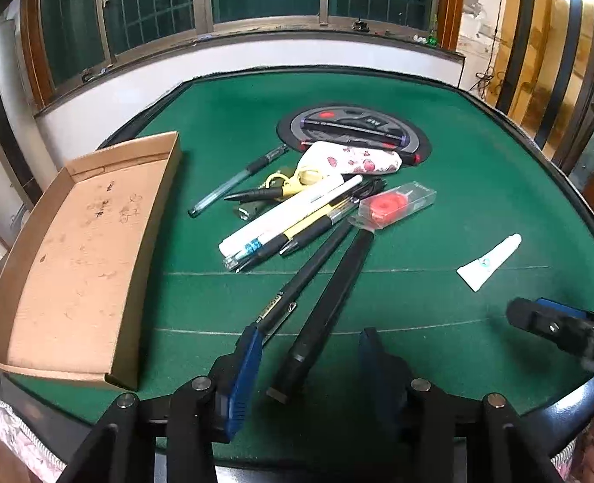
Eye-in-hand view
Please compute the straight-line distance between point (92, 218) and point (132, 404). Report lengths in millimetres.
267 millimetres
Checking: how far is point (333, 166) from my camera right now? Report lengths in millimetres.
246 millimetres
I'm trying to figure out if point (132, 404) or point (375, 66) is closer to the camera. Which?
point (132, 404)
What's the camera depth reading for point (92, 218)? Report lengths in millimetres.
238 millimetres
